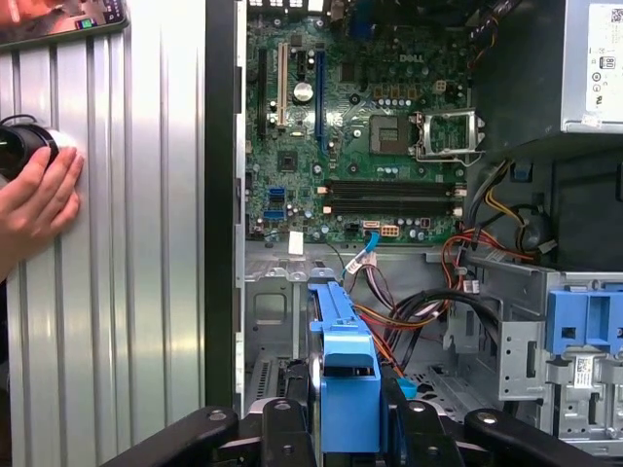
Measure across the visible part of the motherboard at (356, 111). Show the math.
Physical size ~ 22.2 cm
Edges: (353, 242), (359, 35)
Size in pixels = sqrt((359 - 353)**2 + (242 - 35)**2) = 207 px
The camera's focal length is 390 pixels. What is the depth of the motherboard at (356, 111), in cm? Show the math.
Depth = focal length * physical size / size in pixels = 390 * 22.2 / 207 = 41.8 cm
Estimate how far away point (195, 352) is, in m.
0.434
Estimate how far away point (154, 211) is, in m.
0.426
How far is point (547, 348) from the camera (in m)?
0.285
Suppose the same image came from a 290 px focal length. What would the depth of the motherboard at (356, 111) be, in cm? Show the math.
Depth = focal length * physical size / size in pixels = 290 * 22.2 / 207 = 31.1 cm
